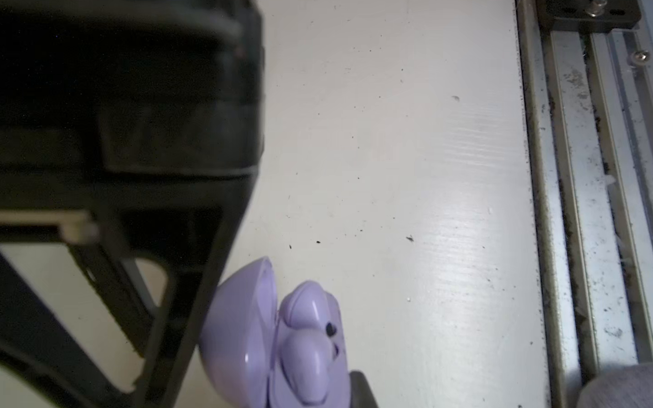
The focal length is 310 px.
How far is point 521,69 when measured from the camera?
258mm

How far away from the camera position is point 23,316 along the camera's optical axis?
5.8 centimetres

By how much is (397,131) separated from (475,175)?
6.2 centimetres

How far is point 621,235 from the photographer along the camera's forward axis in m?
0.20

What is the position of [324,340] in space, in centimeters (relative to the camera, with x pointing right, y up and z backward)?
(-0.1, -3.3, -7.8)

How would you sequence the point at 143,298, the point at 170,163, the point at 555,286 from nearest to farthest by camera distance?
1. the point at 170,163
2. the point at 143,298
3. the point at 555,286

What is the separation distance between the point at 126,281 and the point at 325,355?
2.63 inches

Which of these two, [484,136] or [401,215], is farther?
[484,136]

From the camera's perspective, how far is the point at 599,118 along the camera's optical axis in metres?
0.24

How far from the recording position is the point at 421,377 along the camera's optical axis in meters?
0.17

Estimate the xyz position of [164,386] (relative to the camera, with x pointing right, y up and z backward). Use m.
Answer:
(-0.038, -0.040, -0.068)

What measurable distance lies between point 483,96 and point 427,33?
74 mm

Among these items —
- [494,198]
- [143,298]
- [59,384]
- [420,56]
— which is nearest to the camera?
[59,384]

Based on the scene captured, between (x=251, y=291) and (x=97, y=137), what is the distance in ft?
0.19

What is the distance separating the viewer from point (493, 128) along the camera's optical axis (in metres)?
0.24

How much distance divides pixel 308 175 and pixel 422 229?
3.39 inches

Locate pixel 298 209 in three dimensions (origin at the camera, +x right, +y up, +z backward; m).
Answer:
(-0.020, -0.004, -0.215)

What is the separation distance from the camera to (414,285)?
0.19 metres

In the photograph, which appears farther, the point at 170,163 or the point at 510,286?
the point at 510,286

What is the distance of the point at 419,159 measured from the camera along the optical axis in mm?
227

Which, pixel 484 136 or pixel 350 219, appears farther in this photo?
pixel 484 136

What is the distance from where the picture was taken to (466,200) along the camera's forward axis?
0.703 feet

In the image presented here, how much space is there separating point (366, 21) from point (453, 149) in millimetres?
140
